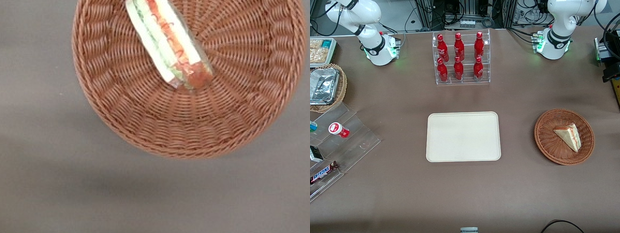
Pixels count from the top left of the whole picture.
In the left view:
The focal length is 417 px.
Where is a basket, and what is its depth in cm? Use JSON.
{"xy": [258, 64], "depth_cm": 56.9}
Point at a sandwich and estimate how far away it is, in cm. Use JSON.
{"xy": [170, 34], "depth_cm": 47.0}
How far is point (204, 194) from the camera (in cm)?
65.4
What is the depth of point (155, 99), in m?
0.59
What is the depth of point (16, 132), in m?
0.62
